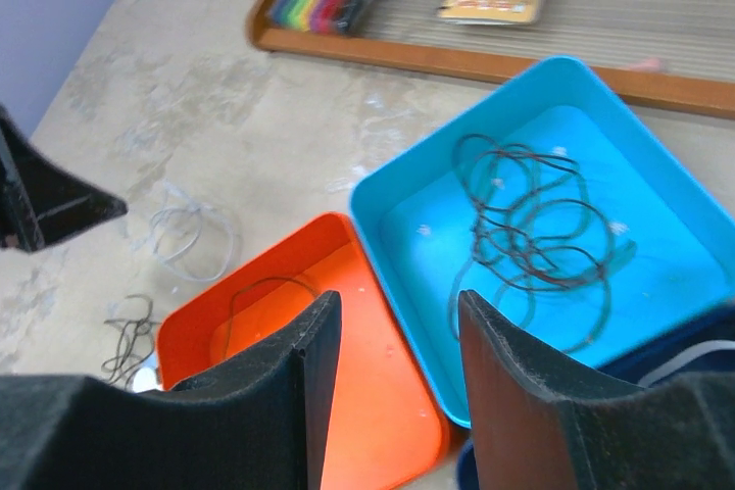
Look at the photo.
Q1. Horizontal direction for moving the orange tray at x=371, y=409 to the blue tray at x=697, y=204? (left/right)
A1. right

Q2. The blue tray at x=697, y=204 doesn't move. Which direction in the frame, up or down, does the orange tray at x=371, y=409 have to travel to reach it?
A2. up

